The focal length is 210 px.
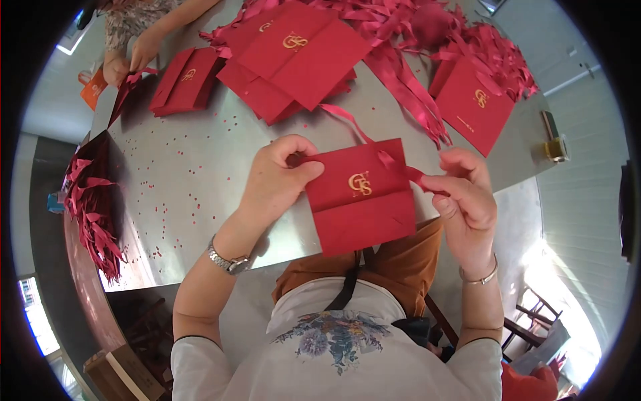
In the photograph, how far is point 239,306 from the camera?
1.014 m

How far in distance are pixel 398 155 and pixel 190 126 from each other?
0.355m

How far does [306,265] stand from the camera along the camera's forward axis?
0.438m

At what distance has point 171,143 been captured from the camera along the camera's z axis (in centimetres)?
29.2

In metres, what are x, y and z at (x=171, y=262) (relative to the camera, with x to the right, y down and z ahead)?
(-0.282, 0.095, 0.293)

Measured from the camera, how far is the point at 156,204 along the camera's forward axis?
294mm

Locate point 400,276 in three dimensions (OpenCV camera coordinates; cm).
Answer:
(18.3, 15.7, 44.9)

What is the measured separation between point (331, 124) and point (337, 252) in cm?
19.5

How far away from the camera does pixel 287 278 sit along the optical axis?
440 mm

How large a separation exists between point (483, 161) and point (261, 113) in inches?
10.86

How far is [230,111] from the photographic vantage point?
29.0 centimetres

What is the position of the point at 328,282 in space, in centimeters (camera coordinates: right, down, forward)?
(0.9, 14.3, 39.2)

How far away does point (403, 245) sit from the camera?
0.496 meters

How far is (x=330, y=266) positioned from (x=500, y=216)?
1.373 metres

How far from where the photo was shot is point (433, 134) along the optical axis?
273 millimetres

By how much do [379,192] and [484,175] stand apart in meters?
0.144

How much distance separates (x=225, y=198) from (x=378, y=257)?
0.430 m

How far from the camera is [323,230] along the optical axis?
0.275 metres
